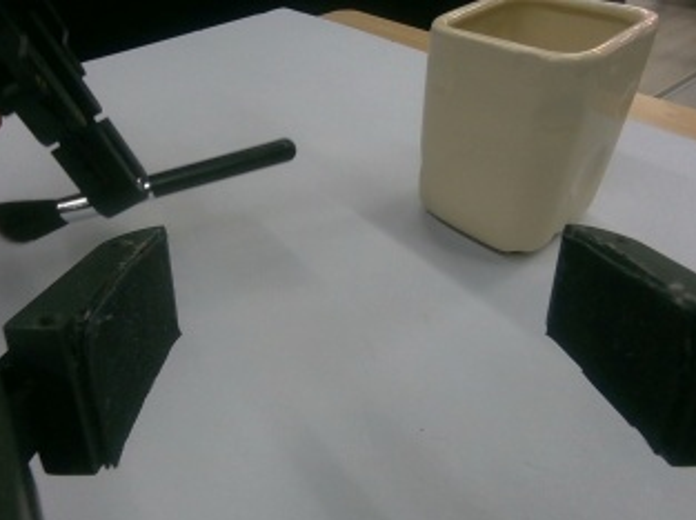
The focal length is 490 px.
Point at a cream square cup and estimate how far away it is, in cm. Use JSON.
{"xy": [537, 61], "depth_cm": 19.1}
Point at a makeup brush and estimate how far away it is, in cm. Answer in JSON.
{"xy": [23, 221], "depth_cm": 22.8}
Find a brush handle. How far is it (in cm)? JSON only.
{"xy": [272, 152], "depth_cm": 24.2}
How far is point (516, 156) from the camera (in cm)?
21.9
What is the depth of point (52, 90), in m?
0.19
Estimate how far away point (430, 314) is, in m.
0.23
